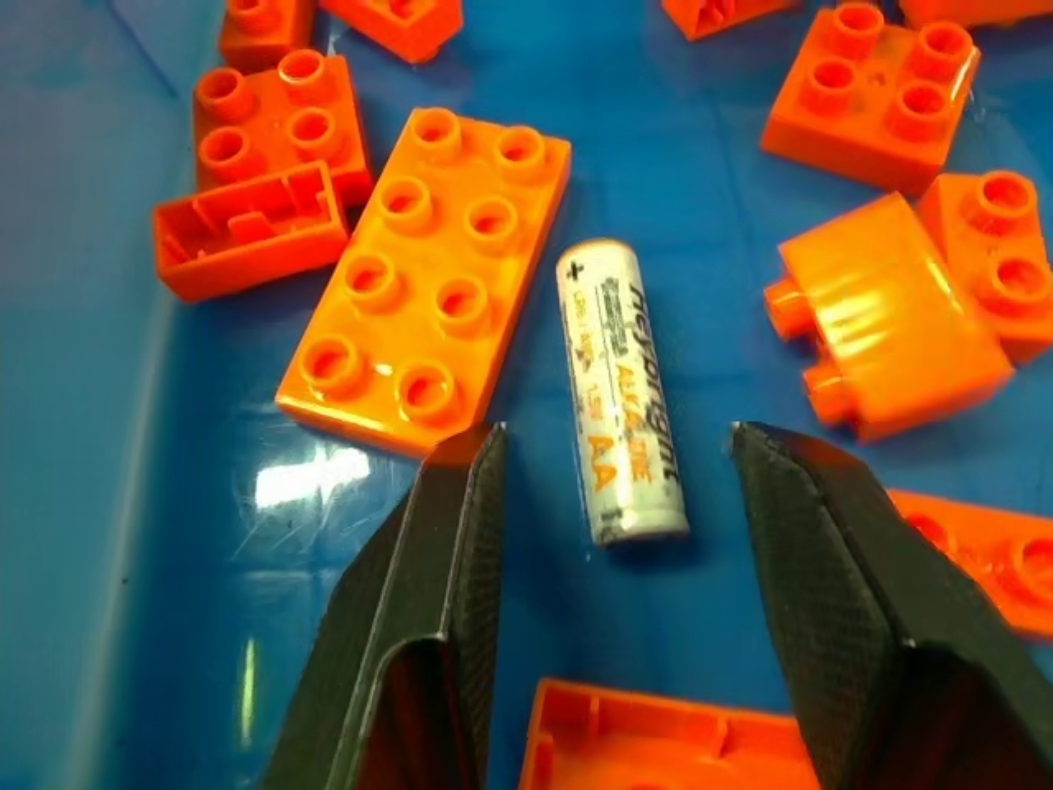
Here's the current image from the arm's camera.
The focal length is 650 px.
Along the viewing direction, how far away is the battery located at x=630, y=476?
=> Estimated at 9.8 centimeters.
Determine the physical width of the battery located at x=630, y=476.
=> Around 1.4 centimeters, I'd say.
